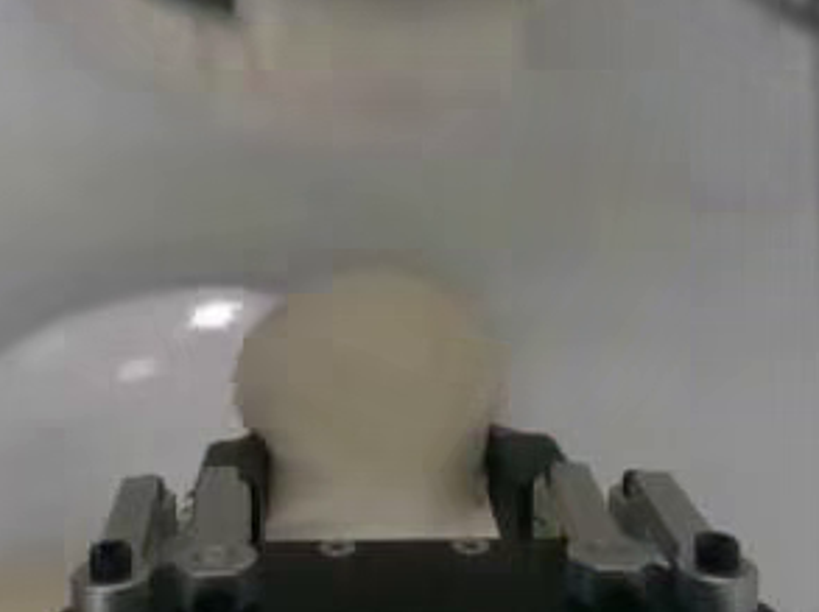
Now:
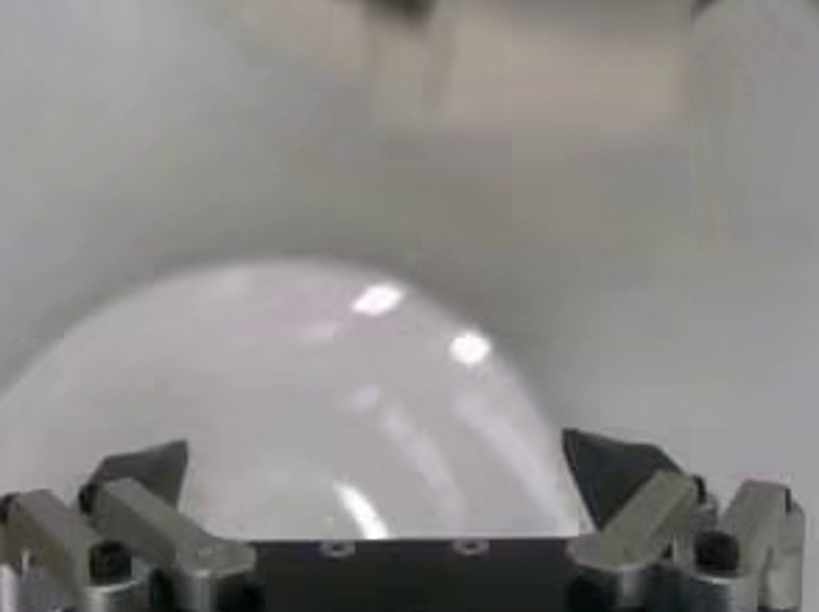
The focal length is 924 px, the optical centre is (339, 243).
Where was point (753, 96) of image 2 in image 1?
[647, 57]
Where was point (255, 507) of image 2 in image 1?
hidden
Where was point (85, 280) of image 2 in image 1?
out of view
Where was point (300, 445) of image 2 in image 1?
hidden
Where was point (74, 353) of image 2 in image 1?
out of view
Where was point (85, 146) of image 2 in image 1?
out of view
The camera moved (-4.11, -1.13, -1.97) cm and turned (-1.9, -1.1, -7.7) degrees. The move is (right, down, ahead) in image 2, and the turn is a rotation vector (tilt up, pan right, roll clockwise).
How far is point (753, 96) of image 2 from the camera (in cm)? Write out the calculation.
Match in image 1: (647, 57)
Lens distortion: small
Corrected for the turn = (647, 57) rotated by (1.9, 1.1, 7.7) degrees = (693, 68)
Disparity in x = 693 − 753 = -60 px
Pixels from centre = 693 − 339 = 354 px
Depth = (focal length × move right − pixels from centre × move ahead) / disparity = (924 × (-4.11) − 354 × (-1.97)) / (-60) = (-3797.64 − (-697.38)) / (-60) = -3100.26 / (-60) = 51.7 cm
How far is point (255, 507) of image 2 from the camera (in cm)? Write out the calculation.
Match in image 1: hidden, so can't triangulate
Estimated depth ≈ 44.4 cm
